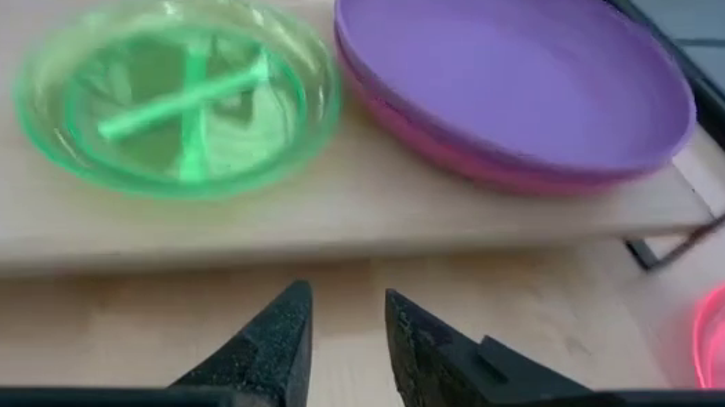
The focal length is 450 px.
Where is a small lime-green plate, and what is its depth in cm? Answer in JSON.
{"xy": [178, 91], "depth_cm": 23.5}
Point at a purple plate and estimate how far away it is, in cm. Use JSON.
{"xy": [507, 60], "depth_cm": 27.4}
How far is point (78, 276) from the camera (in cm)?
21.6
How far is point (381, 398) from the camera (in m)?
0.200
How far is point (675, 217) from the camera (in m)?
0.224
